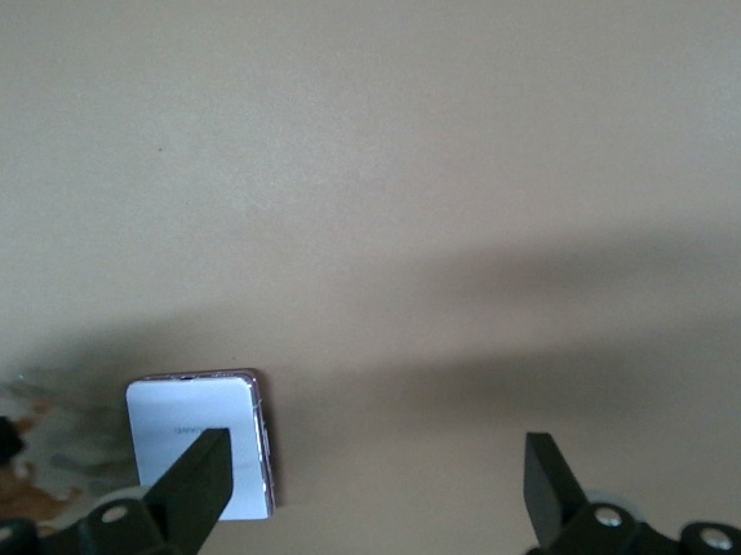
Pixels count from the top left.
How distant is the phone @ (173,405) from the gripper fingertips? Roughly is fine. 17 cm
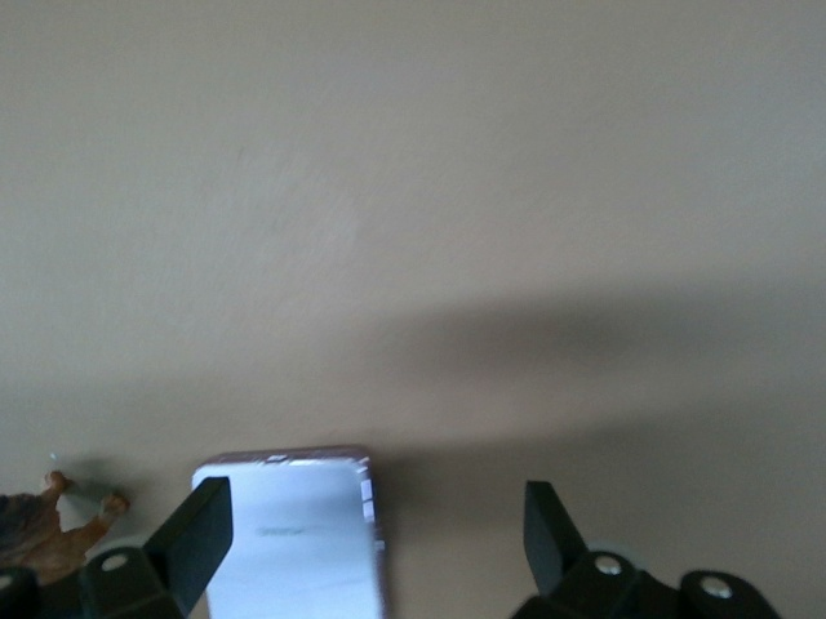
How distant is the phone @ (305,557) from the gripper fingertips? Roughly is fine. 7 cm
